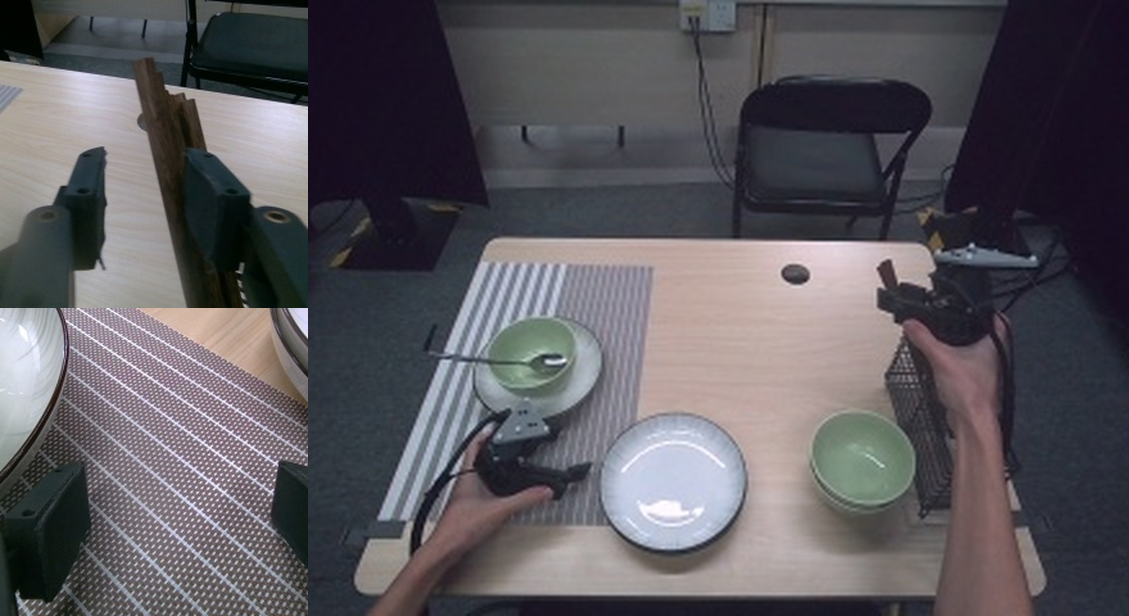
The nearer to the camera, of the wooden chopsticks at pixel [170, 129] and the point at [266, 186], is the wooden chopsticks at pixel [170, 129].
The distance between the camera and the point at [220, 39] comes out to 97 cm.
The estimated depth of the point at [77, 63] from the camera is 171 cm.
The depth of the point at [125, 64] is 169 cm.
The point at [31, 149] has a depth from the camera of 37 cm.
